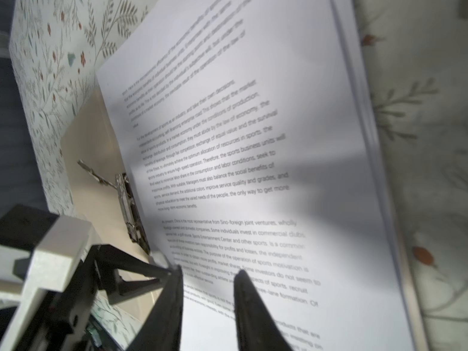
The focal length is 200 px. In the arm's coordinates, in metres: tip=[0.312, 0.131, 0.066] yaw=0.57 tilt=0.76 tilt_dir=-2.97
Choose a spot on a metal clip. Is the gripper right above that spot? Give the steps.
Metal clip: at (129, 205)
Going straight down, the gripper lands at: (261, 234)
Error right in the picture ≈ -0.171 m
Error up in the picture ≈ -0.024 m (as if seen from straight overhead; perspective puts the point's pixel above the landing spot)
Picture right, in the arm's axes = (cos(yaw), sin(yaw)) = (cos(0.57), sin(0.57)) = (0.842, 0.540)
Picture up, in the arm's axes = (-sin(yaw), cos(yaw)) = (-0.540, 0.842)
Move = error right * picture right + error up * picture up = -0.171 * (0.842, 0.540) + (-0.024) * (-0.540, 0.842) = (-0.131, -0.113) m
Goal = tip + move = (0.312, 0.131) + (-0.131, -0.113) = (0.181, 0.018) m
Distance to move = sqrt((-0.131)^2 + (-0.113)^2) = 0.173 m
Lined up (within 0.02 m)? 0.173 >= 0.02, so no
